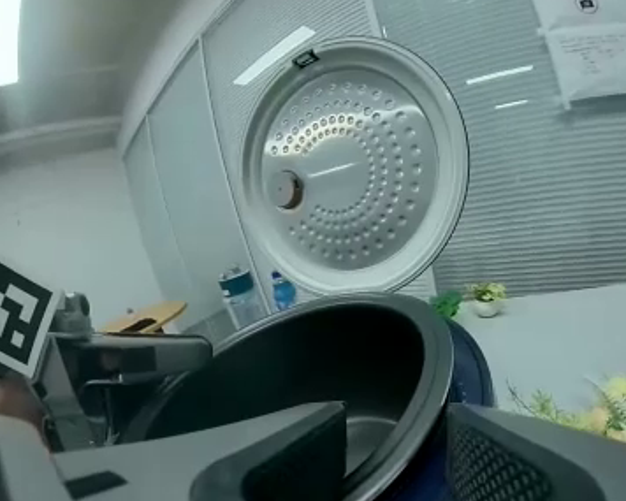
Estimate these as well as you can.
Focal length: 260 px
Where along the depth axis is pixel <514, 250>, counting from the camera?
0.704 meters
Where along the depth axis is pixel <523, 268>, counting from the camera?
0.695 meters
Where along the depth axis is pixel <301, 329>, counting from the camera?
0.229 meters
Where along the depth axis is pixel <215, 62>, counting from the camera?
1.442 meters
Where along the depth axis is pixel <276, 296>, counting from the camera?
0.740 meters
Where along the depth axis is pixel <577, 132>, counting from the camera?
0.493 meters
